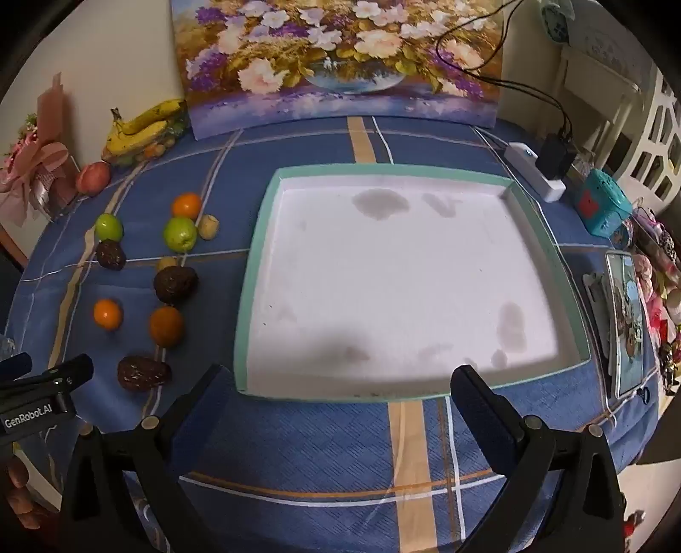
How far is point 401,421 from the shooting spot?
0.165m

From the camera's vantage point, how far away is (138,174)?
0.352 metres

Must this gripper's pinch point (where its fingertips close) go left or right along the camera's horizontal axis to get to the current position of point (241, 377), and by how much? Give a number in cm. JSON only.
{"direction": "left", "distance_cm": 6.6}

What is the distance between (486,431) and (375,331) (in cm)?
13.2

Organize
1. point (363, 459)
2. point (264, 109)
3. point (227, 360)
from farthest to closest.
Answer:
point (264, 109) > point (227, 360) > point (363, 459)

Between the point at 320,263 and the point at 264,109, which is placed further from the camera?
the point at 264,109

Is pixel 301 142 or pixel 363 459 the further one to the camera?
pixel 301 142

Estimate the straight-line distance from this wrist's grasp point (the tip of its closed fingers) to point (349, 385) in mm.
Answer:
59

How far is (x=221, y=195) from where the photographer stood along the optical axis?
28.7 cm

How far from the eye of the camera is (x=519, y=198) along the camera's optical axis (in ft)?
0.812

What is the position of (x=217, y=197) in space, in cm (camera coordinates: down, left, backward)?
(-11.8, 15.2, -28.6)

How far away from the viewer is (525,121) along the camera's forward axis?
1.352ft

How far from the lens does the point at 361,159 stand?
0.979ft

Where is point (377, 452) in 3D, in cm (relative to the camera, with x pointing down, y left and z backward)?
(11.1, -2.6, -15.4)

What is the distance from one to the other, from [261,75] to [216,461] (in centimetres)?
51.9

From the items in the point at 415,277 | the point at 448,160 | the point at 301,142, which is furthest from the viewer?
the point at 301,142

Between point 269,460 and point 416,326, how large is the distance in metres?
0.150

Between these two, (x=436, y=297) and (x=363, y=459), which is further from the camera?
(x=436, y=297)

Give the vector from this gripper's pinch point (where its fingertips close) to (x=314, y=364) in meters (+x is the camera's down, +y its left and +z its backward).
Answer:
(0.017, 0.019, -0.058)

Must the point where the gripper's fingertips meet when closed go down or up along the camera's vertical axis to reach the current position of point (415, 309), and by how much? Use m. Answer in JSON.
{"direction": "up", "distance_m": 0.022}

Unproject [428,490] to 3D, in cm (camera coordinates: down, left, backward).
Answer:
(13.8, -6.2, -13.5)

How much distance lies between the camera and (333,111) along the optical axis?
375mm

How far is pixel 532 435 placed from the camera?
0.171ft

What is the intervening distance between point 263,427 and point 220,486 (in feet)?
0.203

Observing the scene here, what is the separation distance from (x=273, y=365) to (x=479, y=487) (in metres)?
0.186

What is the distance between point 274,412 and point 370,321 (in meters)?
0.100

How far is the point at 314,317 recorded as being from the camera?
205mm
